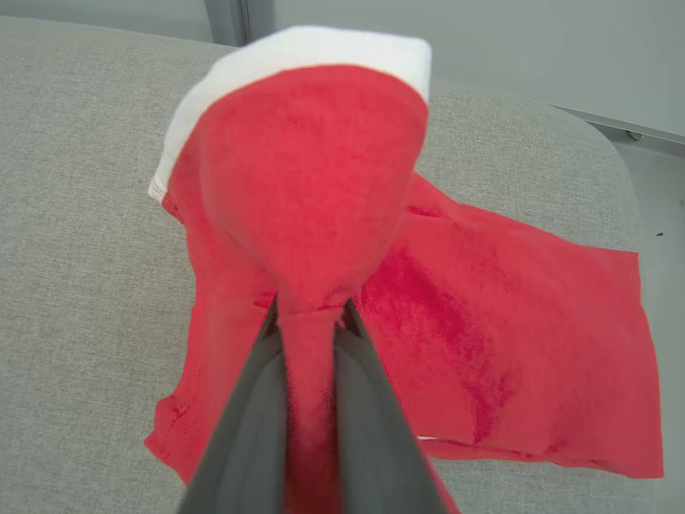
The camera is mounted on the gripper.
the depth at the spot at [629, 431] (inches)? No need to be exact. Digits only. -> 9
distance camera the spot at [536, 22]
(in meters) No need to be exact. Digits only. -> 0.50
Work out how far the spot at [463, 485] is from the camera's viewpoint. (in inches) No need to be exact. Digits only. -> 9
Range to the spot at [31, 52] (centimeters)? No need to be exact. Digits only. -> 23
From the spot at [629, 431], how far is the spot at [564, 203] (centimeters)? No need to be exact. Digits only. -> 16
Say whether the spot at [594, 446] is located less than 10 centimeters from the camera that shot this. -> Nope.
